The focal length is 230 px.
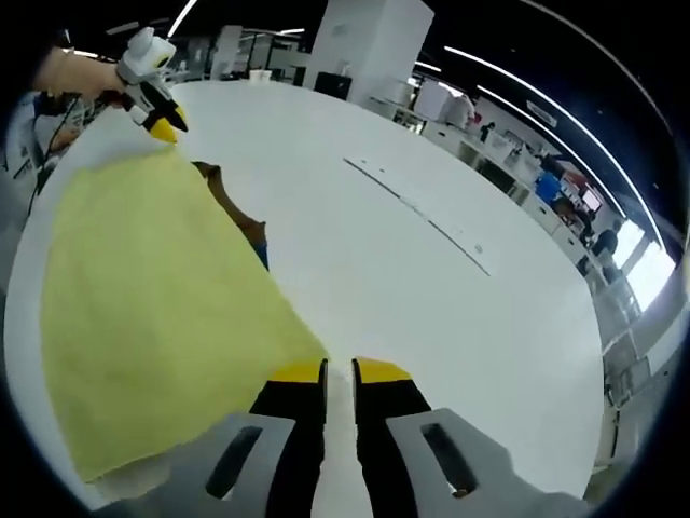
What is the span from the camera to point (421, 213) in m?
0.30

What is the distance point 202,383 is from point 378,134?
25.94 inches

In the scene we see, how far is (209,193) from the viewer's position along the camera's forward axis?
7.85 inches

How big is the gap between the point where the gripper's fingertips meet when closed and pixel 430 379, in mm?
63

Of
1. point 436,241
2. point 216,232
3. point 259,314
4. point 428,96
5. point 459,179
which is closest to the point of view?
point 259,314

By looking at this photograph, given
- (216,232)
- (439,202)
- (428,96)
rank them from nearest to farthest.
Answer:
(216,232), (439,202), (428,96)

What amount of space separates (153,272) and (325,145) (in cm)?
35.7

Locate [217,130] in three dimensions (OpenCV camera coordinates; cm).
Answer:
(-23.7, -25.0, 34.0)

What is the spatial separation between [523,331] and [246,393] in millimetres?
285

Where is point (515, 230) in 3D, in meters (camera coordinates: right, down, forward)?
(0.408, -0.069, 0.414)

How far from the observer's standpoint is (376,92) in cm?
229.6

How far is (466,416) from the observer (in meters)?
0.12

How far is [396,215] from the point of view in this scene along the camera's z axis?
27.5 centimetres

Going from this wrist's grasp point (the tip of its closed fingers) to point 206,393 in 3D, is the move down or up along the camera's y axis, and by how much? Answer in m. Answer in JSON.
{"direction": "down", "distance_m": 0.018}

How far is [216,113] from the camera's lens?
41.8 centimetres

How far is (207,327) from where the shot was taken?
4.57 inches

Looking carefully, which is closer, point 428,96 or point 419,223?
point 419,223

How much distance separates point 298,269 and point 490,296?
21.3 cm

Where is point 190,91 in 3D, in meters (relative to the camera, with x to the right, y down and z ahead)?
(-0.703, -0.789, 0.667)

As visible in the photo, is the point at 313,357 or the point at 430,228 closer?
the point at 313,357

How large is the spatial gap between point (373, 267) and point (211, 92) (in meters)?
1.01

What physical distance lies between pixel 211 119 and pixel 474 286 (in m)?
0.58

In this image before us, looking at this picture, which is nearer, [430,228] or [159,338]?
[159,338]

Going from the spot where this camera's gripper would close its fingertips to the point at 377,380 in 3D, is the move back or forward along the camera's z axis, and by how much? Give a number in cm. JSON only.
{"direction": "back", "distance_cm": 4.2}

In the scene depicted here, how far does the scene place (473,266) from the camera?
0.25m

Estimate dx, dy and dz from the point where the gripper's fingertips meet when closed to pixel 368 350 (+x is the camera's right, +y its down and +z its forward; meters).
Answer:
(0.007, 0.006, 0.018)

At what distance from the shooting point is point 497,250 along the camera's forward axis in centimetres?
30.4
